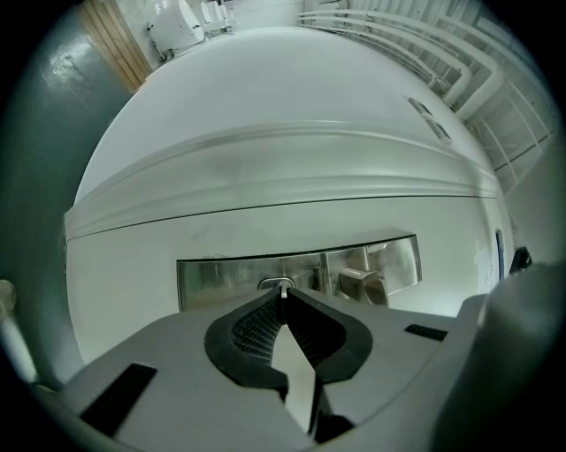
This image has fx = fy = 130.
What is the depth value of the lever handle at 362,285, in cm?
8.5 centimeters.
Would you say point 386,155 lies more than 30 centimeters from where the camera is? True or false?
False.
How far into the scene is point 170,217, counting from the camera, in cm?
14.9 centimeters.
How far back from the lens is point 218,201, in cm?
15.0 centimeters.
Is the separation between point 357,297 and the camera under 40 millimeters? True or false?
False.
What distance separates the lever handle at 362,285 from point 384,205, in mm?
128 millimeters.
